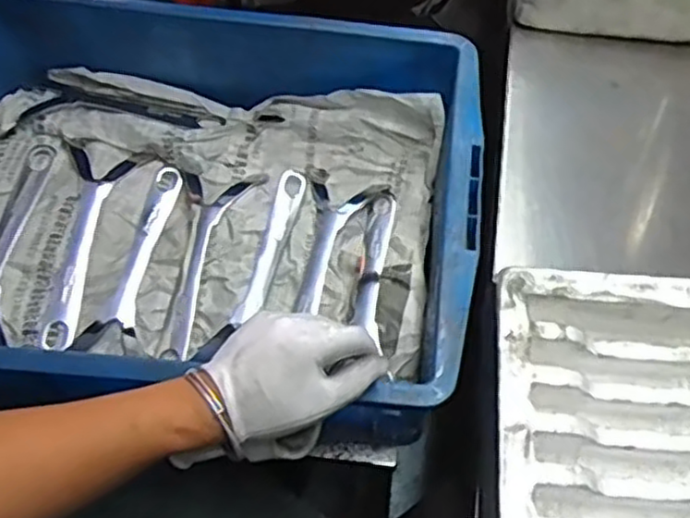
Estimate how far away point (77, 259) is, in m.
0.66
